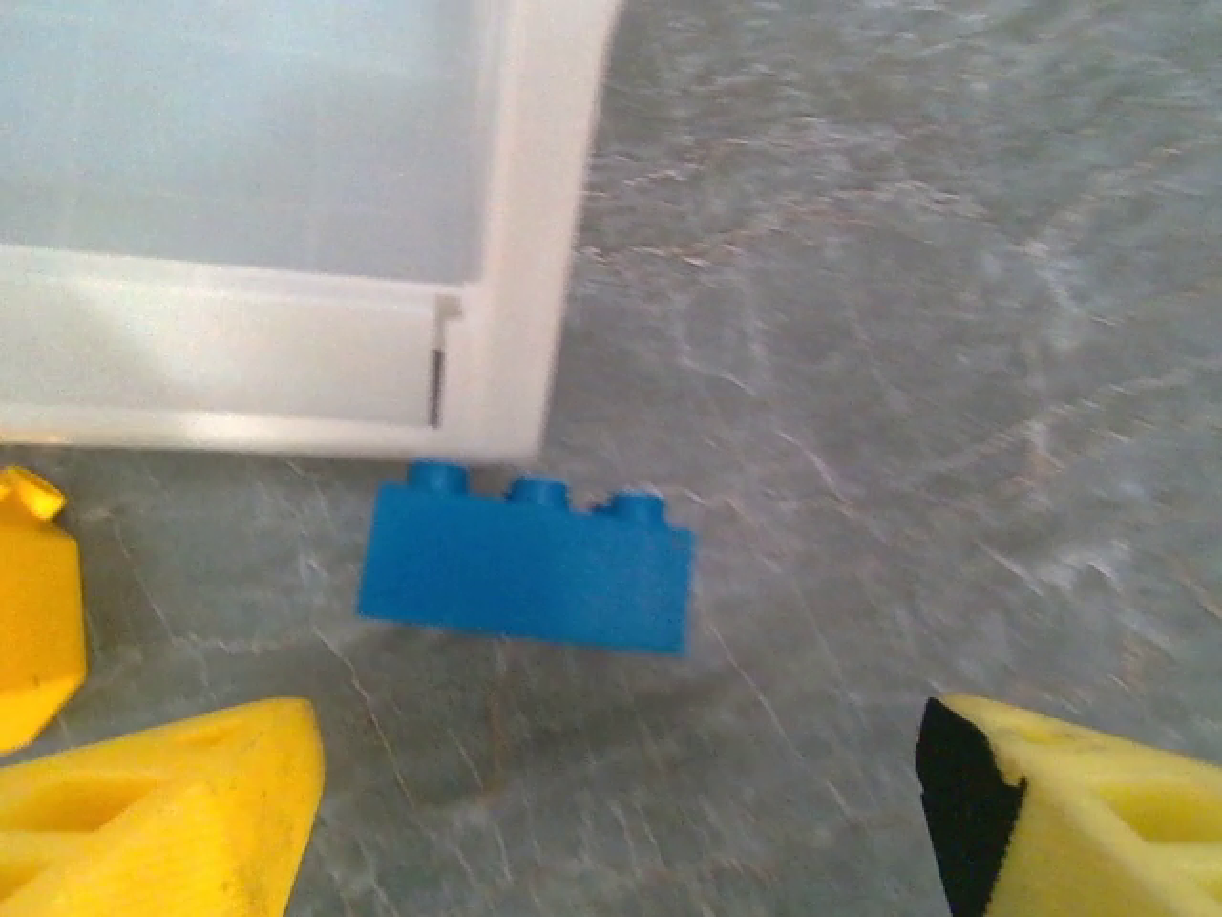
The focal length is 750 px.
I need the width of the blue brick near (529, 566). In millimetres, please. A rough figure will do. 24
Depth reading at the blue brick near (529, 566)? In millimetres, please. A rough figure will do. 109
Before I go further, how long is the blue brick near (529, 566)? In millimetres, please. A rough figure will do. 48
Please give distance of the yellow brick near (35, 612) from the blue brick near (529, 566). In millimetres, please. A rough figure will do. 74
